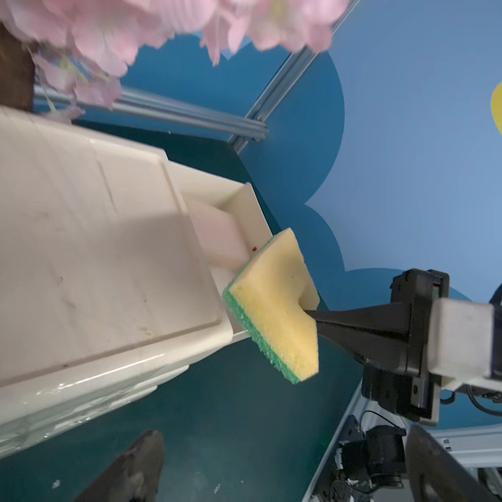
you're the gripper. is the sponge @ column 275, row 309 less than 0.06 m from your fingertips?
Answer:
No.
